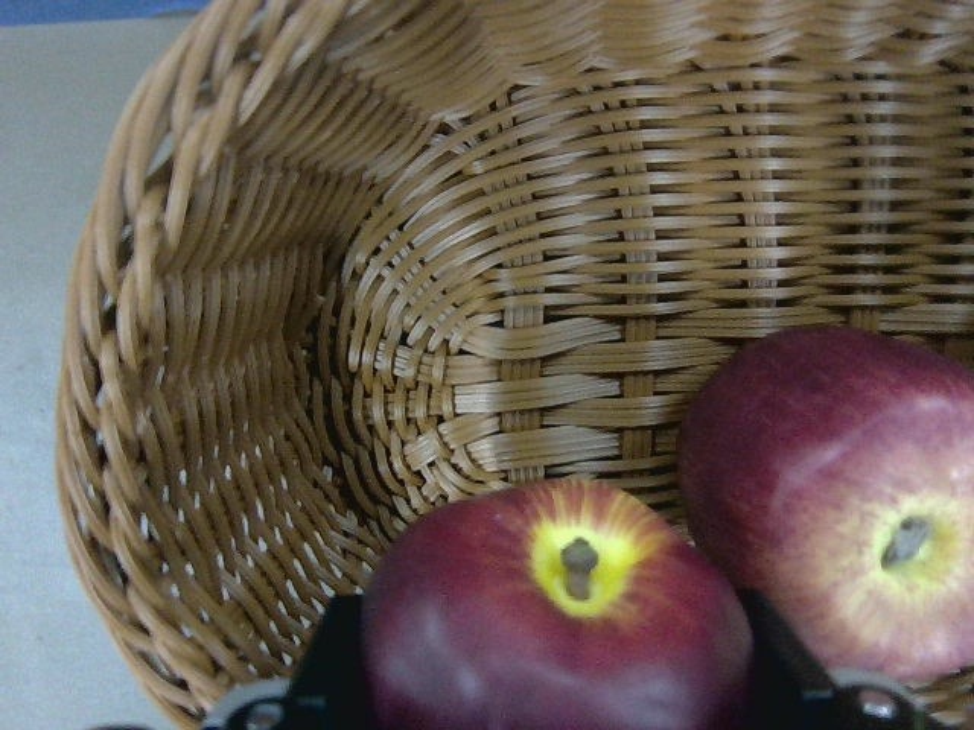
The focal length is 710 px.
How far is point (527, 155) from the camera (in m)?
0.184
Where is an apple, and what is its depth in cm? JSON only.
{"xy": [545, 604], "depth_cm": 12.2}
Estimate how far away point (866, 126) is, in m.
0.188
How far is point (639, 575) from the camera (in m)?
0.130
